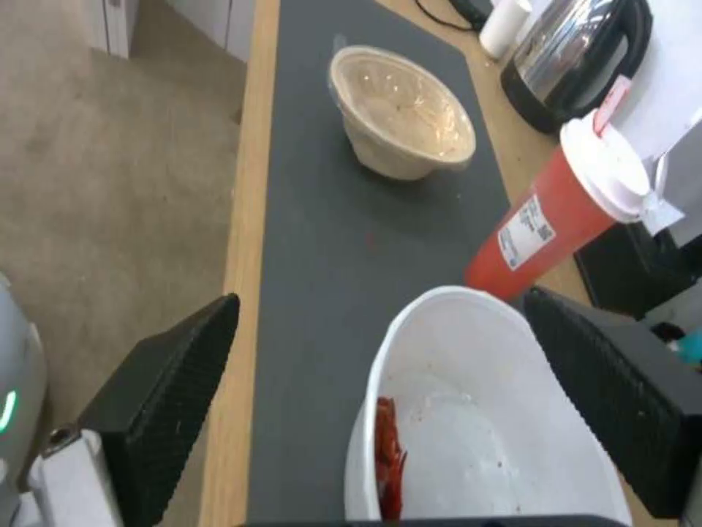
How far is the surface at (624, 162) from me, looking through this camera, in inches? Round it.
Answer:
12
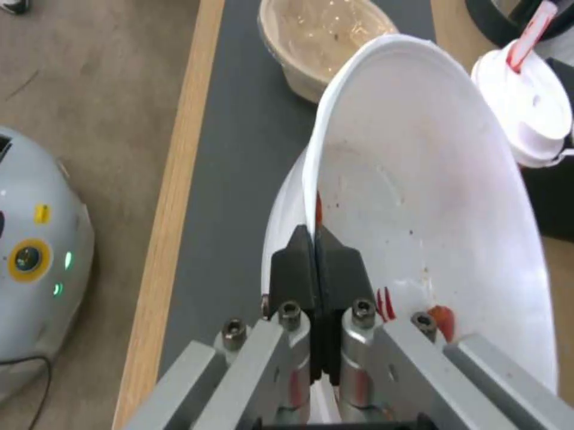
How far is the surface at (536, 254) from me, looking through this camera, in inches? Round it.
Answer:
8
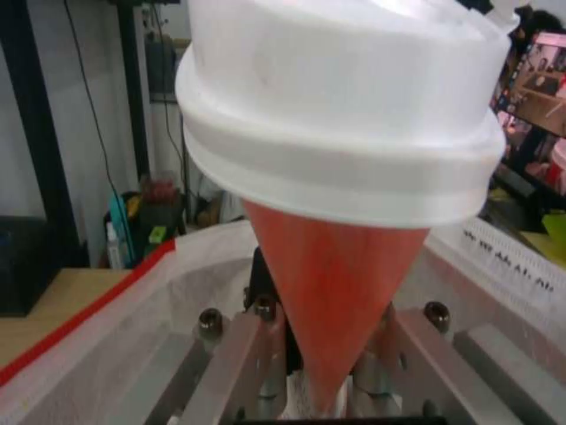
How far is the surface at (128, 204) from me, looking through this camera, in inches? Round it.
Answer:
42
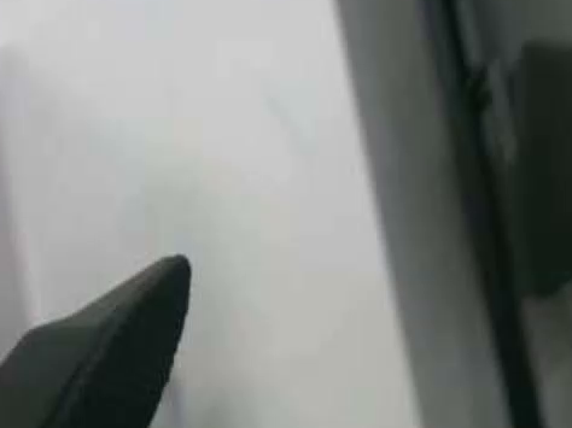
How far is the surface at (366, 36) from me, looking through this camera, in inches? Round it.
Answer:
32
